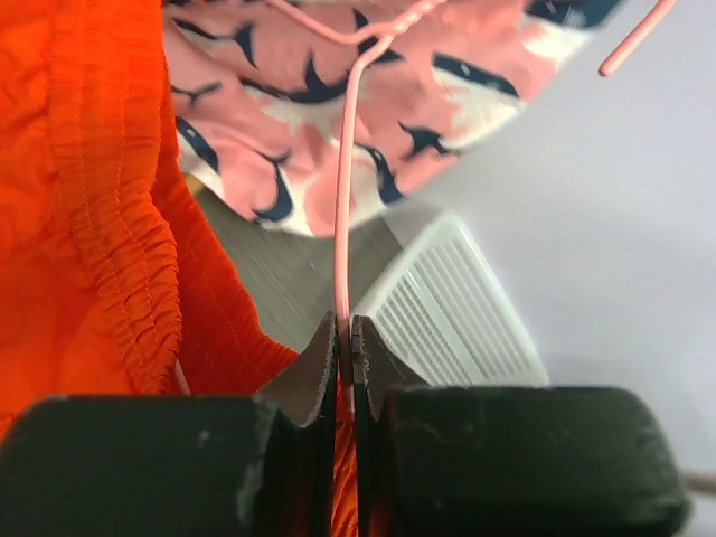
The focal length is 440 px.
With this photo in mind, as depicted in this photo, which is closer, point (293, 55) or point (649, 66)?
point (293, 55)

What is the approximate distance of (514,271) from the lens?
1.978 ft

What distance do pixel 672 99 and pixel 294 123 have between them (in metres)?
0.351

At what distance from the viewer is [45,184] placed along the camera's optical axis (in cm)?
19.7

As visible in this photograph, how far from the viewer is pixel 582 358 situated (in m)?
0.635

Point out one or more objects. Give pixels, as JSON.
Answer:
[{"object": "thin pale pink hanger", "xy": [345, 201]}, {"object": "hook", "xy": [638, 39]}]

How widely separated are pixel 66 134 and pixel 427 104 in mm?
258

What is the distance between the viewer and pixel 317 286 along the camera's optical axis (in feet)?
1.749

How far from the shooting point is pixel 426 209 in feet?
1.985

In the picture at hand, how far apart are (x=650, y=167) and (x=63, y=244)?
0.502 metres

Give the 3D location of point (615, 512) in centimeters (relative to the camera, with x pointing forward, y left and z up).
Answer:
(2.9, -1.7, -1.6)

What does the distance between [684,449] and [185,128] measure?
2.602 ft

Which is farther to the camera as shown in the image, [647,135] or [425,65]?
[647,135]

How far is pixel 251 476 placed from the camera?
0.102ft

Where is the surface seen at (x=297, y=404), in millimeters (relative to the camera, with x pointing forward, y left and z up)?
(76, 11, -23)

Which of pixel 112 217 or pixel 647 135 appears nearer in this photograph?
pixel 112 217

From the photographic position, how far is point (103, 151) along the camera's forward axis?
202mm

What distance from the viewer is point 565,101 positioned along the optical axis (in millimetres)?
440
